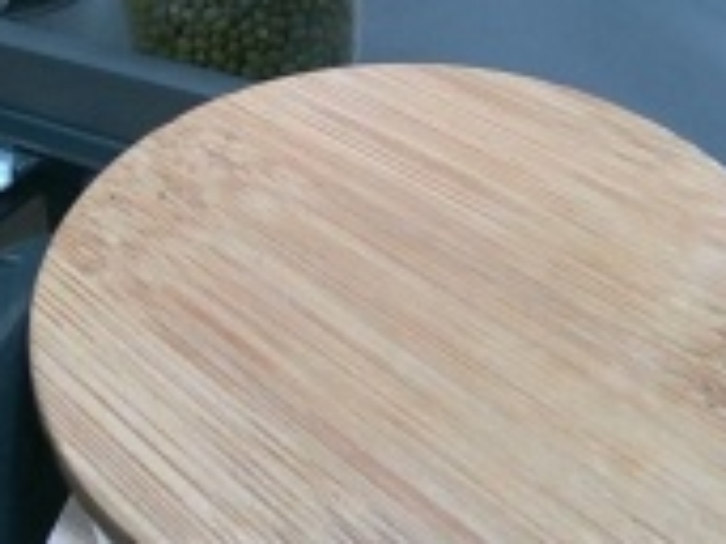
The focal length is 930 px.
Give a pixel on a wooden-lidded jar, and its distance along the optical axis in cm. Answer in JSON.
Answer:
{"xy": [430, 346], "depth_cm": 6.2}

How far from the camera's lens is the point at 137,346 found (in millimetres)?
61

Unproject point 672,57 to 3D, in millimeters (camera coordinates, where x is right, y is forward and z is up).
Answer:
(85, 257, 59)

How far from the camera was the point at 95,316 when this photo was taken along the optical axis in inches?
2.50

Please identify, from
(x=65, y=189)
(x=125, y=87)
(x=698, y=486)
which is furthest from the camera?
(x=65, y=189)

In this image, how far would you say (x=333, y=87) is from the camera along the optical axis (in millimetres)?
83

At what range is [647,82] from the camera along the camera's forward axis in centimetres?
24.6

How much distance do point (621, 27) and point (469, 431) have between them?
0.24 m

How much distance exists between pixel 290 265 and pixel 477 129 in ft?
0.07

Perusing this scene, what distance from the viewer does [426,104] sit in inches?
3.20

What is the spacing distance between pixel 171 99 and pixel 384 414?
162 millimetres

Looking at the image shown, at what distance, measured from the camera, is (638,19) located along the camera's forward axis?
0.28m

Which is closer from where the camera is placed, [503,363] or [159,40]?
[503,363]

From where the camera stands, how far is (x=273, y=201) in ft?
0.24

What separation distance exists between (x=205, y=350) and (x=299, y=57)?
17.6cm

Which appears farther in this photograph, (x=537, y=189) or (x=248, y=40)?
(x=248, y=40)

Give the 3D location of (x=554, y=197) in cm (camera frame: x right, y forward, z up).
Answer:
(1.5, 7.3, 0.6)

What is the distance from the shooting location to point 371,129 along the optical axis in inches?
3.09
